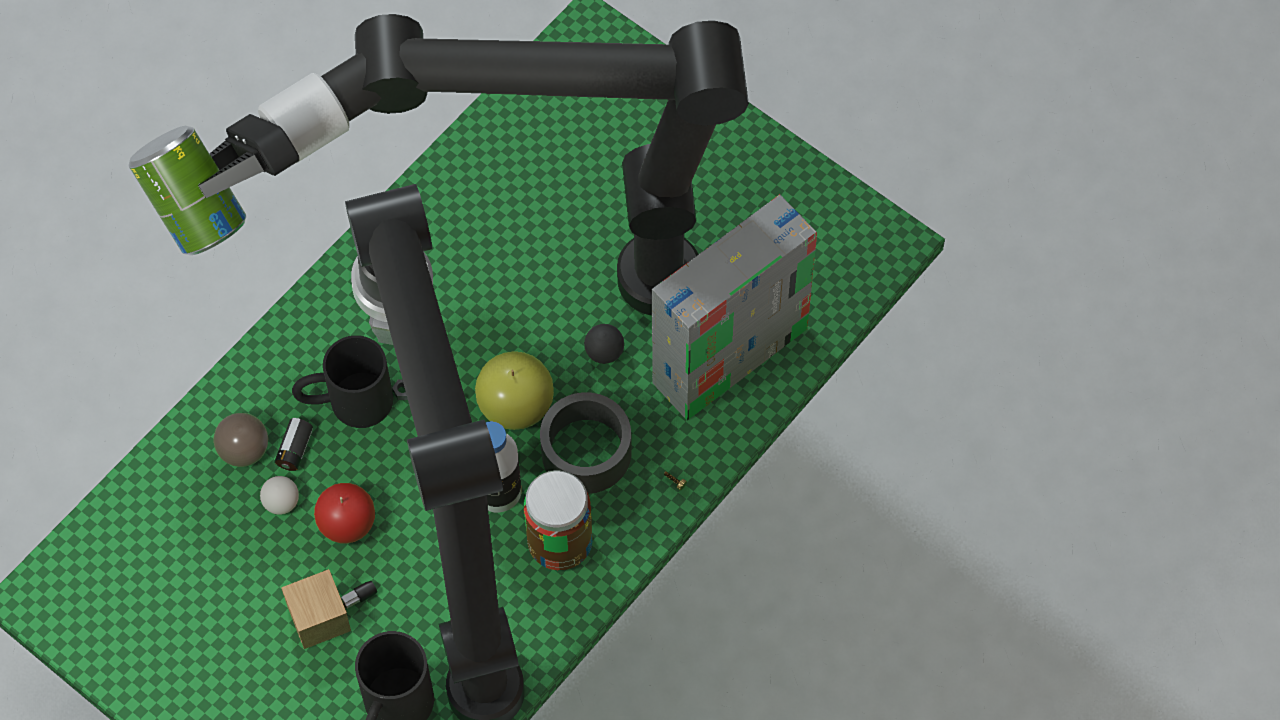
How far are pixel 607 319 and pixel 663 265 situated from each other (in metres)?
0.105

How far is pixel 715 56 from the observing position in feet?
9.105

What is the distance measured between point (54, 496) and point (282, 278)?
0.427 m

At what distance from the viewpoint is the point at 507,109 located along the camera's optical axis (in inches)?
129.06

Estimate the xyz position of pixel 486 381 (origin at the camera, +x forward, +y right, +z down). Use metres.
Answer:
(3.057, -0.160, 0.022)

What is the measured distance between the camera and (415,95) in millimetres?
2940

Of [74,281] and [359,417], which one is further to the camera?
[74,281]

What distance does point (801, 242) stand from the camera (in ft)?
9.689

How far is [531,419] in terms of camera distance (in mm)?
3063

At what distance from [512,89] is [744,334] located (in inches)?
14.47

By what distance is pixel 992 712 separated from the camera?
3713 millimetres

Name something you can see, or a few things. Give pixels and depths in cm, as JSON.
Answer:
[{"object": "mug", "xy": [352, 382], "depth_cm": 312.7}, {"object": "block", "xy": [316, 609], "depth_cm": 296.4}]

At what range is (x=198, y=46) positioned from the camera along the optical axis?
4151 millimetres

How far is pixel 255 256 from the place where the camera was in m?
4.004

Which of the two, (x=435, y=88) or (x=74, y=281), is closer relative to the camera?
(x=435, y=88)

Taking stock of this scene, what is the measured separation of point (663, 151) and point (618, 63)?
121mm

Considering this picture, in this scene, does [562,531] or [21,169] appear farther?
[21,169]

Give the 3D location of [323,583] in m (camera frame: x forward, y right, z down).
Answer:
(2.976, -0.321, 0.226)
